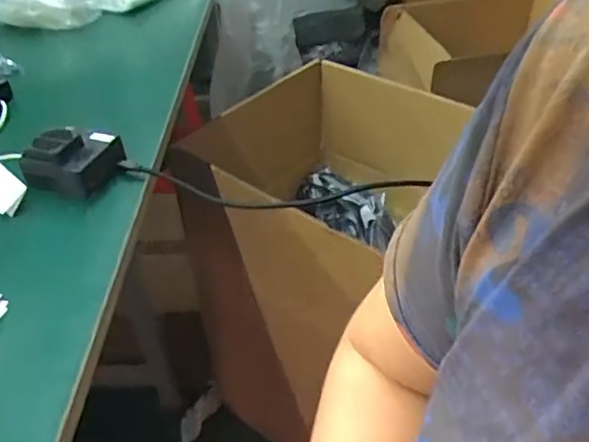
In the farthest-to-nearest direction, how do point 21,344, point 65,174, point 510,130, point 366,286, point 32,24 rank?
point 32,24 > point 366,286 > point 65,174 > point 21,344 > point 510,130

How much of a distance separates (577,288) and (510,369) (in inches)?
1.42

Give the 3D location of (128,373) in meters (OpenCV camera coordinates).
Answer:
(-0.341, 0.313, 1.201)

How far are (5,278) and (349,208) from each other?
734mm

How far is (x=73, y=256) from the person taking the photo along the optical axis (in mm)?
531

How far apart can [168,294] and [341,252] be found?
1.702 ft

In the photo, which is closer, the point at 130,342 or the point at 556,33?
the point at 556,33

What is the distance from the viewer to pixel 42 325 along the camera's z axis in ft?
1.575

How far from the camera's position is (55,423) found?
446 mm

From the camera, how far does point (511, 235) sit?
216 millimetres

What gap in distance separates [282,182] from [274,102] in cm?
24.5

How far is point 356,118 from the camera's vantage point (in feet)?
3.897

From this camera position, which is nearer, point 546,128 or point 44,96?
point 546,128

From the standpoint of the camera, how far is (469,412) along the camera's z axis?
0.216 meters

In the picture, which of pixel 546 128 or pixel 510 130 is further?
pixel 510 130

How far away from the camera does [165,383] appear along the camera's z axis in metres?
1.234

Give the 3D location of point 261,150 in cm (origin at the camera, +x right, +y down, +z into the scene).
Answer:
(-6.3, -13.4, 111.1)

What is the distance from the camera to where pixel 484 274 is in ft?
0.731

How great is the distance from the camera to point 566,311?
0.184m

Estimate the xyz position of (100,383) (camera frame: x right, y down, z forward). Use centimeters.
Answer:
(-40.4, 33.9, 121.4)

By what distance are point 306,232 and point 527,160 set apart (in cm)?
49.8

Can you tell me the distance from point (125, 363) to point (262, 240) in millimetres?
596

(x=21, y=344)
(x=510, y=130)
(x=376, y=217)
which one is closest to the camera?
(x=510, y=130)
